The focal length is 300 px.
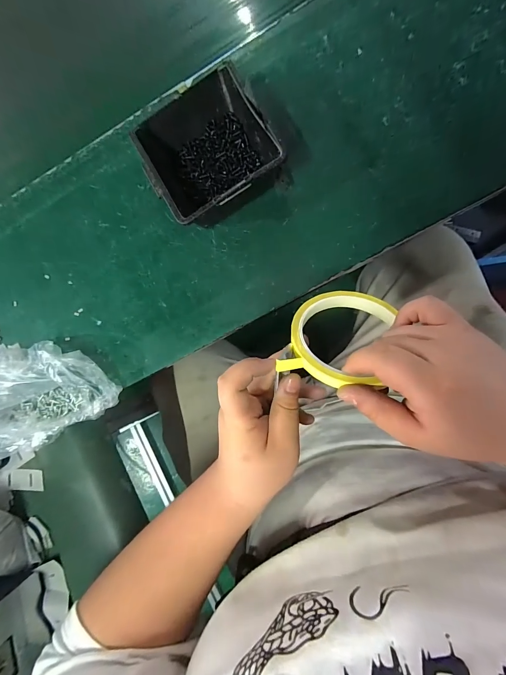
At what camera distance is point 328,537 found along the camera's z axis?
243 millimetres

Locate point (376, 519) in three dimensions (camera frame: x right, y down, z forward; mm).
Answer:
(97, 142, 237)

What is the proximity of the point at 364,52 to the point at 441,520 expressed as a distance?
45.0cm

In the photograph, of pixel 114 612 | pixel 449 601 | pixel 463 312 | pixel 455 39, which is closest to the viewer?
pixel 449 601

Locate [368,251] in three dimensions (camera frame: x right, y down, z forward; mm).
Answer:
(119, -89, 312)

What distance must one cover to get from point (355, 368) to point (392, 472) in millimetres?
133

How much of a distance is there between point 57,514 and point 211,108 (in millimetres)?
495

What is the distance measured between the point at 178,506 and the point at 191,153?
0.37m

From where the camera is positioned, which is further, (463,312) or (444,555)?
(463,312)

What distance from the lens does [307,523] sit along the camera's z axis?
0.29 m

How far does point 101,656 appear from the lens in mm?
240

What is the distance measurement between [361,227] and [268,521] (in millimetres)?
325

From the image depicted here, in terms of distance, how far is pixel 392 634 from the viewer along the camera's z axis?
0.552 ft

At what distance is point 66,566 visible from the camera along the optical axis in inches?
13.92

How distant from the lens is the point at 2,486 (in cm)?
36.8

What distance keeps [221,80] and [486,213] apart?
1.01 meters

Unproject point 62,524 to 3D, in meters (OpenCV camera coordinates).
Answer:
(-0.226, 0.223, 0.360)

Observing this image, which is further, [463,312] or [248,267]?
[463,312]

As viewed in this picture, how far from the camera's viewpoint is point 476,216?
0.97 metres

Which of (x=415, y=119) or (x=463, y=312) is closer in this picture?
(x=415, y=119)

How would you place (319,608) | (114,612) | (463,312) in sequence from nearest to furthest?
(319,608) → (114,612) → (463,312)

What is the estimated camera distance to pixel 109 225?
36.5cm

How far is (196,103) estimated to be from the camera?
0.32 meters
